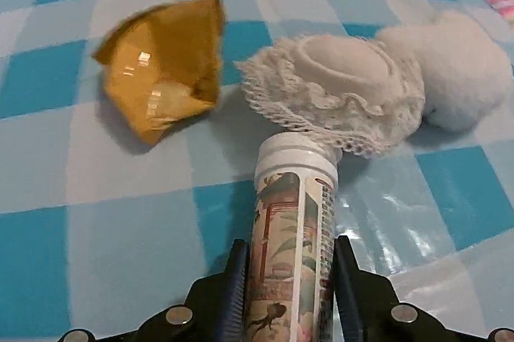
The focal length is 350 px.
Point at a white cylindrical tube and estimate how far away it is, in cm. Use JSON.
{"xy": [287, 316], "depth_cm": 9.5}
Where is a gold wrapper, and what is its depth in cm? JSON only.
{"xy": [160, 58], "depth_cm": 15.8}
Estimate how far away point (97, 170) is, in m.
0.139
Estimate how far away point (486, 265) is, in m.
0.152
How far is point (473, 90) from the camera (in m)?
0.178
